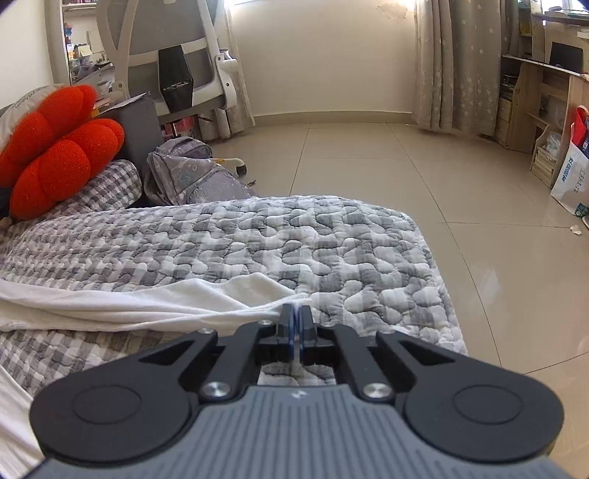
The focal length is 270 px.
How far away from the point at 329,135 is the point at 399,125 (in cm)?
59.4

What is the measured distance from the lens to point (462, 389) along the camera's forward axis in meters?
0.05

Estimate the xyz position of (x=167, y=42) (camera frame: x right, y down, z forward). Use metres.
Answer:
(-0.464, -0.726, 0.702)

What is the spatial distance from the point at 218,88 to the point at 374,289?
105.1cm

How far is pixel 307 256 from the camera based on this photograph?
21.9 cm

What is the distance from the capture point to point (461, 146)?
1.49 metres

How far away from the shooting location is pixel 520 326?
0.52m

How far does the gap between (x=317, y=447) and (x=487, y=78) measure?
2.19 m

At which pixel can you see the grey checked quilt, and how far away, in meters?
(294, 235), 0.241 meters

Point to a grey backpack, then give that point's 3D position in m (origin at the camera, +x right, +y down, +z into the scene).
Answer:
[187, 177], at (-0.312, -0.193, 0.727)

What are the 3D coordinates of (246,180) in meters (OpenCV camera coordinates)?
(-0.246, -0.311, 1.291)

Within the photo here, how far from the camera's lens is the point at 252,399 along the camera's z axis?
0.05 meters

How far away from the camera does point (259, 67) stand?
1753 millimetres

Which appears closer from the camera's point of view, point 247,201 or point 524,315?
point 247,201

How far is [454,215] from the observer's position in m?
0.92

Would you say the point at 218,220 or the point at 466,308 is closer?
the point at 218,220

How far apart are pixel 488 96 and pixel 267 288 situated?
83.72 inches

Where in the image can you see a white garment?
(154,300)

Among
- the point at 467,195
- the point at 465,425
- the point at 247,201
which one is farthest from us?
the point at 467,195

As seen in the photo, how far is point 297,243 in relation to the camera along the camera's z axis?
23.3 cm
